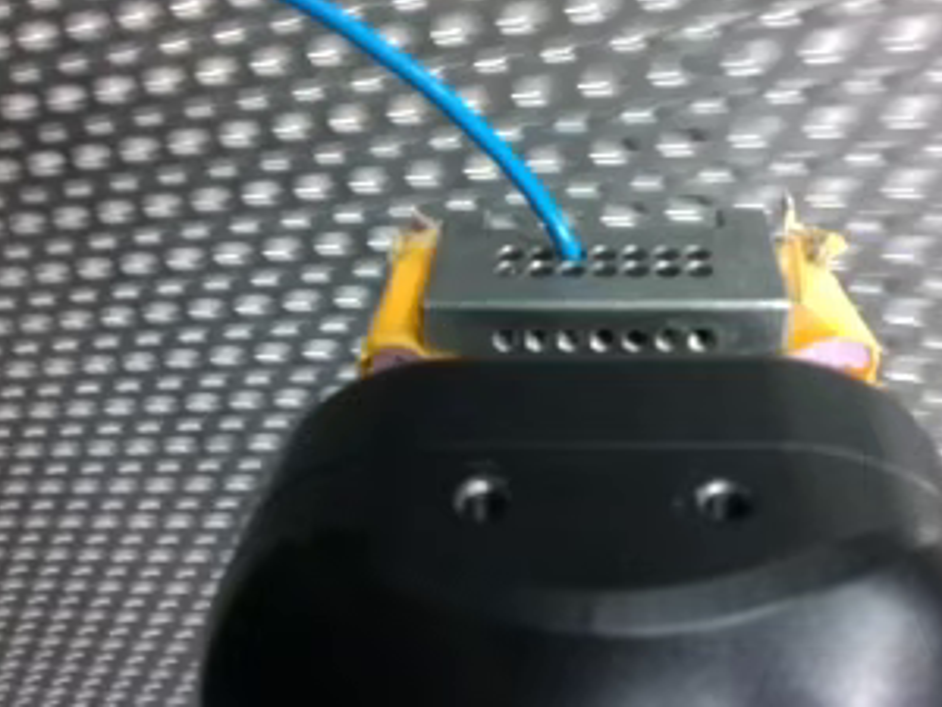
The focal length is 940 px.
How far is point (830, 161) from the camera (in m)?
0.260
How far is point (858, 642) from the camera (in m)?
0.068
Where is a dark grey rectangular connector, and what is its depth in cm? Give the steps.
Location: (673, 290)
Edges: (428, 286), (782, 282)
Span in pixels = √((782 - 428)² + (286 - 282)²) = 354 px
True span ≈ 4.6 cm
Distance from the camera = focal length · true span / span in pixels = 940 · 4.6 / 354 = 12.2 cm
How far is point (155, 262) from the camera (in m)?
0.337
